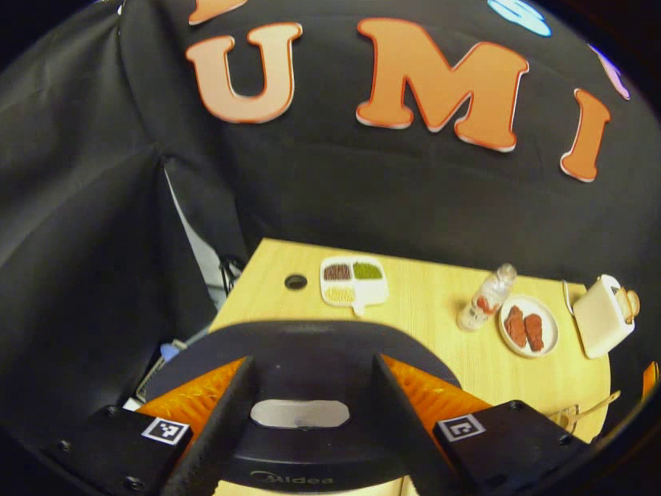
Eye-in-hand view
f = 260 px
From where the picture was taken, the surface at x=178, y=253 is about 34.6 inches away.
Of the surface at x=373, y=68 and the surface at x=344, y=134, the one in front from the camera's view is the surface at x=373, y=68.
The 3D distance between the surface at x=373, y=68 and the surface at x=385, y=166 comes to 9.6 inches.
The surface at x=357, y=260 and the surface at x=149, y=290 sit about 27.8 inches from each other.
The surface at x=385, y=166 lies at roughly 20.7 inches from the camera.
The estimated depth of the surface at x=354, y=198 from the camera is 23.9 inches.
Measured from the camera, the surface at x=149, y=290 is 28.3 inches away.
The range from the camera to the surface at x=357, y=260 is 26.4 inches.
